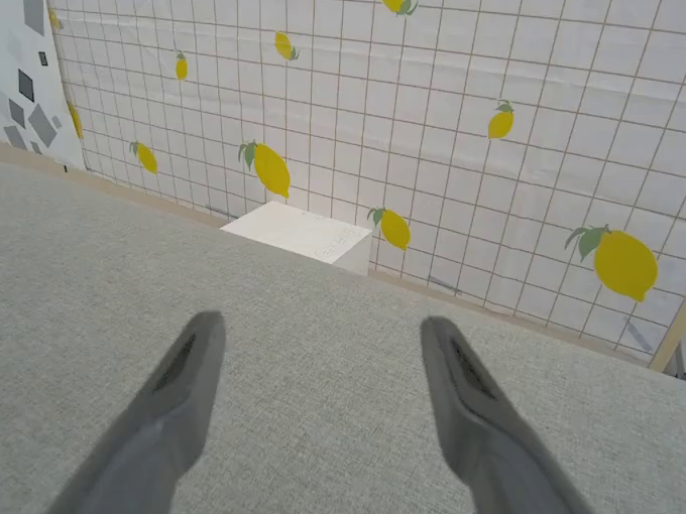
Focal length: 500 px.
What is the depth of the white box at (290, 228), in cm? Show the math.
Physical size ~ 23.5 cm
Edge pixels: (246, 214), (369, 253)
Size in pixels = sqrt((369 - 246)**2 + (253 - 214)**2) = 129 px
Depth = focal length * physical size / size in pixels = 500 * 23.5 / 129 = 91.1 cm
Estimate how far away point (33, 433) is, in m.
0.19
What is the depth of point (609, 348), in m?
0.73
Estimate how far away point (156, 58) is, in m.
0.95
